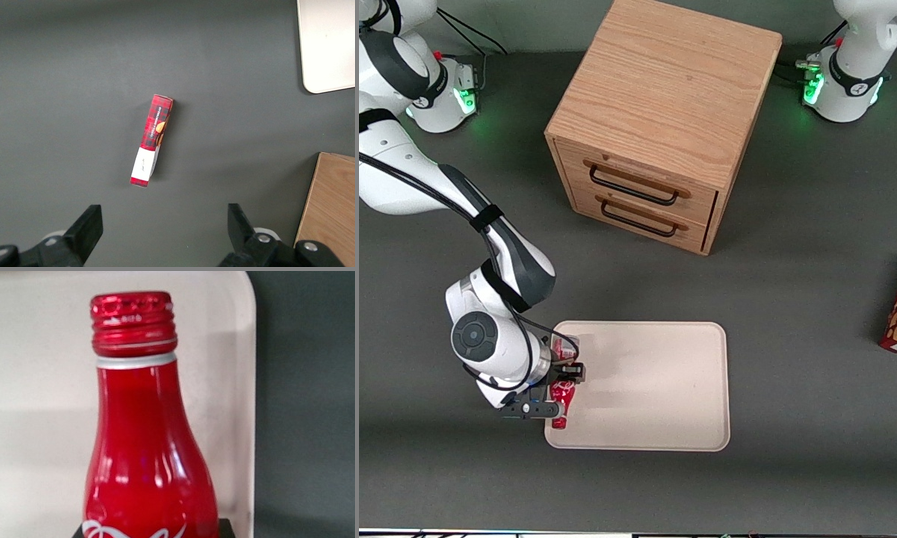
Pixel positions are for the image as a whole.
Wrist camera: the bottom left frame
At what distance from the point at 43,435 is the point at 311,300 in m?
0.166

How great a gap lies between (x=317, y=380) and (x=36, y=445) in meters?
0.164

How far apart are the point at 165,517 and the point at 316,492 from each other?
0.110m

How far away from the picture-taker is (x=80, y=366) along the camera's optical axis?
7.79 inches

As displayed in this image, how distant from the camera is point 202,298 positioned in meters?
0.184

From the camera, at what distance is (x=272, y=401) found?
182 mm

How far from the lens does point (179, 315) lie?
0.186 m

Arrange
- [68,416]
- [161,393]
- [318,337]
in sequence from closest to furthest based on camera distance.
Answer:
[161,393] → [318,337] → [68,416]

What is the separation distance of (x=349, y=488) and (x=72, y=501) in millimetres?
155

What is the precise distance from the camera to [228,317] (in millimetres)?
182

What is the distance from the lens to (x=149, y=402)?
0.101m

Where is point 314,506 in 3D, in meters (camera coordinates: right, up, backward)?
(0.073, -0.054, -0.181)

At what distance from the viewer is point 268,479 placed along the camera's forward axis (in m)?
0.184

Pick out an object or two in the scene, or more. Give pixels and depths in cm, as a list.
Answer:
- coke bottle [147, 497]: 10.2 cm

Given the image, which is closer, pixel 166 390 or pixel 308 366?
pixel 166 390

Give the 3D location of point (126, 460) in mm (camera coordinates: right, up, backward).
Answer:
(-15, -17, -102)

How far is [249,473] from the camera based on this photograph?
0.598ft

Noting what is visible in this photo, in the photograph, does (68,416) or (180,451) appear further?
(68,416)
